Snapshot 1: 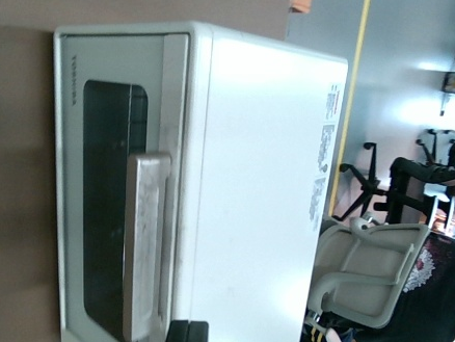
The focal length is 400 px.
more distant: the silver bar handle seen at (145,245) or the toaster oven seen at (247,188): the toaster oven
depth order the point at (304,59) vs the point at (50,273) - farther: the point at (50,273)
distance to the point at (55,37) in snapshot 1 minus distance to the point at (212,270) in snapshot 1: 5.3 centimetres
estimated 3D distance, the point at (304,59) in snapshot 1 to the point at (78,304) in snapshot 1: 31.7 centimetres
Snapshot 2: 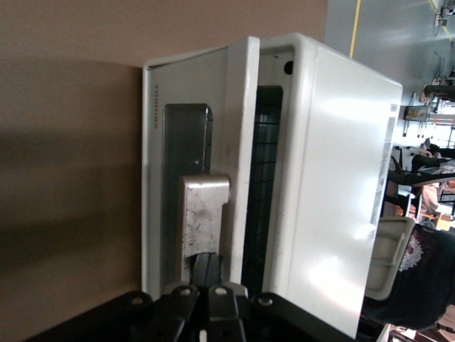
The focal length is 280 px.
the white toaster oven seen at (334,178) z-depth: 20.4 centimetres
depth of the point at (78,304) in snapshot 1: 39.6 centimetres
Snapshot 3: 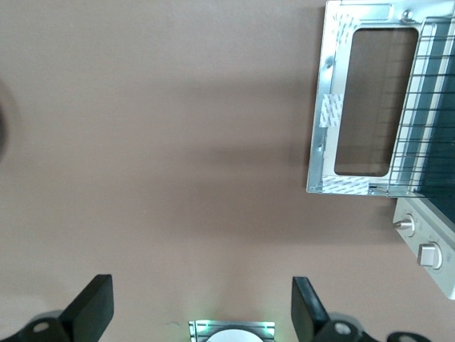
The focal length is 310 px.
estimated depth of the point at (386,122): 50.6 centimetres
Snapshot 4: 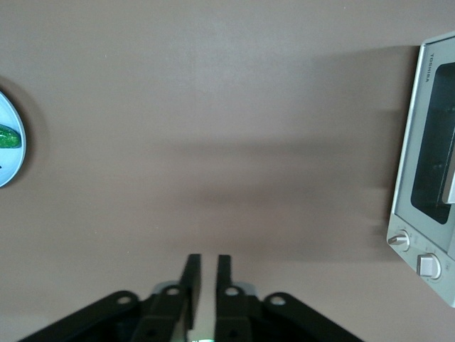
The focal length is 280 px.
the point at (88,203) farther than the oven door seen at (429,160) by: 9.9 centimetres
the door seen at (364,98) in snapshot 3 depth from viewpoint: 49.4 centimetres
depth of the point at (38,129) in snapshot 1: 38.5 centimetres
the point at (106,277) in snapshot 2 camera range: 31.2 centimetres
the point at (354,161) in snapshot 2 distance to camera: 22.5 centimetres
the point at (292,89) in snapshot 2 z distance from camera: 15.4 centimetres
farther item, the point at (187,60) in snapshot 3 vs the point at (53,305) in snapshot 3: the point at (53,305) in snapshot 3
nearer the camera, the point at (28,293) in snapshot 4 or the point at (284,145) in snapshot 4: the point at (284,145) in snapshot 4
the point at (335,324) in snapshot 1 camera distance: 155.1 centimetres
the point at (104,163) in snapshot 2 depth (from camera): 28.6 centimetres
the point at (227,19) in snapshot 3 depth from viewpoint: 46.0 centimetres
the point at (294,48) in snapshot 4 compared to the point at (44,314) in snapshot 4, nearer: the point at (294,48) in snapshot 4
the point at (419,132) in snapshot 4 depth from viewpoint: 45.9 centimetres
